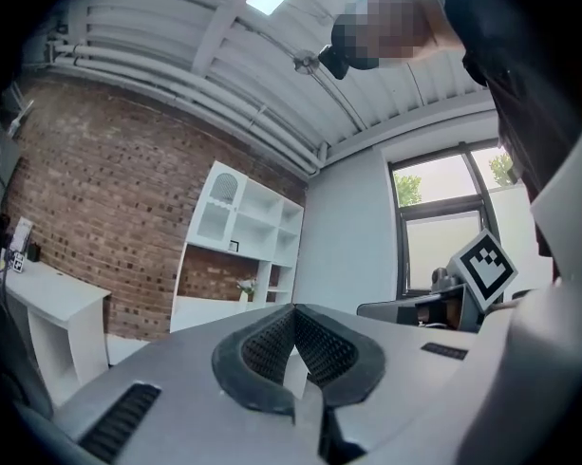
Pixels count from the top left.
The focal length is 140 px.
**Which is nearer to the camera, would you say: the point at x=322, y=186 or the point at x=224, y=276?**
the point at x=224, y=276

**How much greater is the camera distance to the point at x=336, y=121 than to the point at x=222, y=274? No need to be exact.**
about 0.2 m

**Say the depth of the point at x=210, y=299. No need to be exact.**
about 1.1 m

